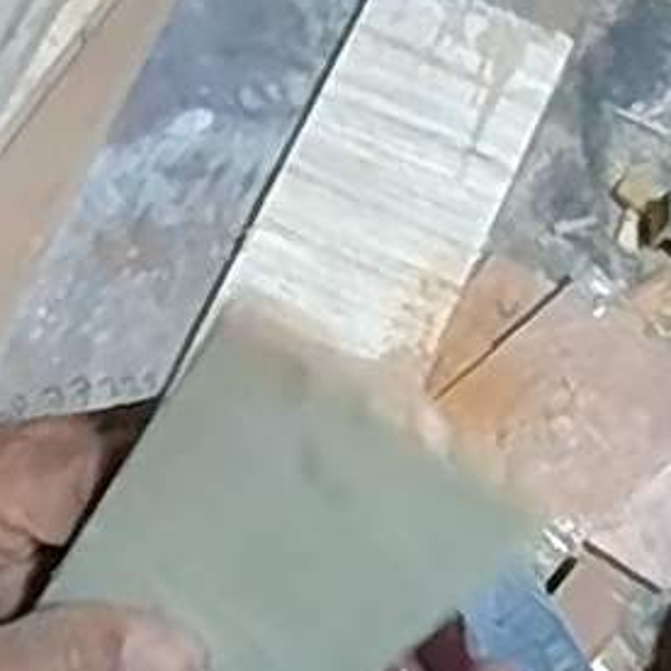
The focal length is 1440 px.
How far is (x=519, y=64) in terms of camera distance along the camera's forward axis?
55.5cm

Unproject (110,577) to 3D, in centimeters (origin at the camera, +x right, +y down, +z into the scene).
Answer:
(-4.3, 4.6, 27.6)

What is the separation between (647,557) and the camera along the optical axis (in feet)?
1.806

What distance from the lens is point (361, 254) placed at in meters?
0.532

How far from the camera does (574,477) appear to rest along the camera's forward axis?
543 millimetres

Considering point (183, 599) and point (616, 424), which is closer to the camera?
point (183, 599)

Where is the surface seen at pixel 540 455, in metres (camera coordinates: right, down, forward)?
(0.076, 0.045, 0.544)

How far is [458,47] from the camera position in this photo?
556 millimetres

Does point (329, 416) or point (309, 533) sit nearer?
point (329, 416)

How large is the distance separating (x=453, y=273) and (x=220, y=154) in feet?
0.341

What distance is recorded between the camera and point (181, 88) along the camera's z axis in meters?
0.565

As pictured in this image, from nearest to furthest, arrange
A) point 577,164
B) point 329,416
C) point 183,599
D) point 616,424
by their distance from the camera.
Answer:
1. point 329,416
2. point 183,599
3. point 616,424
4. point 577,164

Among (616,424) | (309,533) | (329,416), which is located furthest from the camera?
(616,424)

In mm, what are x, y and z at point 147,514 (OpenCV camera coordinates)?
(-34, 32, 262)

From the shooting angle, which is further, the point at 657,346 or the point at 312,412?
the point at 657,346

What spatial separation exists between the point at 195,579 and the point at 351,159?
29.8 cm

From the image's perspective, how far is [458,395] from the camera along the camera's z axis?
1.810 ft

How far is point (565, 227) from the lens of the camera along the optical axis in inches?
23.42

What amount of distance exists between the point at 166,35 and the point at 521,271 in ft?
0.564

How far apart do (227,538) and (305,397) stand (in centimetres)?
4.6

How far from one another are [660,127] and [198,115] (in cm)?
19.6

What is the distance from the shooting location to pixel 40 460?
0.276 meters
